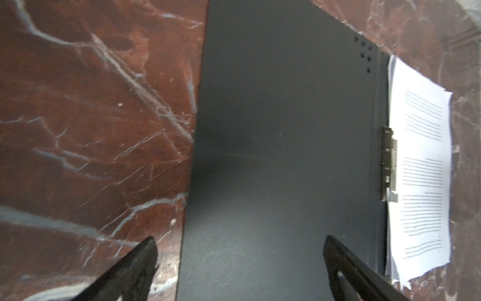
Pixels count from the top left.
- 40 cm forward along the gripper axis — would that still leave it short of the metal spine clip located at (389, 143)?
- No.
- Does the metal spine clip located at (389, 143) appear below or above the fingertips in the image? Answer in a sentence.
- The metal spine clip located at (389, 143) appears above the fingertips in the image.
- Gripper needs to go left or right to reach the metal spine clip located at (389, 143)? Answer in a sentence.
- In the photo, the metal spine clip located at (389, 143) is found to the right of the gripper.
